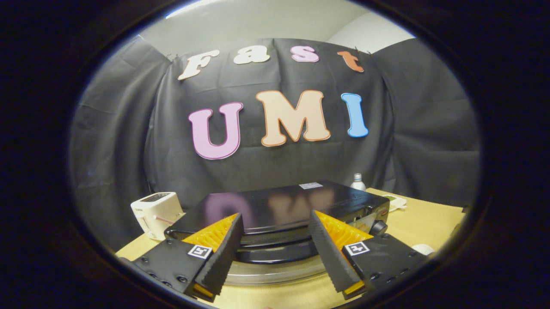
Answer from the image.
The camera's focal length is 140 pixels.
How far is the white bottle at 357,183 from the spot at 283,206 in millimeters? Leave out the unit.
Answer: 336
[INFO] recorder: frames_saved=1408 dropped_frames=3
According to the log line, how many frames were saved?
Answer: The log says 1408 frames were saved.
Find the distance between pixel 347,189 and the camera. (Unit: millimeters) Leave out the unit.
Answer: 258
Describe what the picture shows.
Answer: A fisheye view shows two gripper fingers in front of a flat black device on a table, with colourful letters reading "Fast UMI" on a black cloth behind it.
Compare the depth of the spot at 283,206 and pixel 255,104; which is closer to the camera?
Answer: spot at 283,206
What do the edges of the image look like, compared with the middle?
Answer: The edges are black, with the lit scene showing in a rounded area in the middle.
In terms of distance to the camera, which is greater: the spot at 378,227 or pixel 269,146?
Answer: pixel 269,146
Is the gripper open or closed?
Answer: It is open.
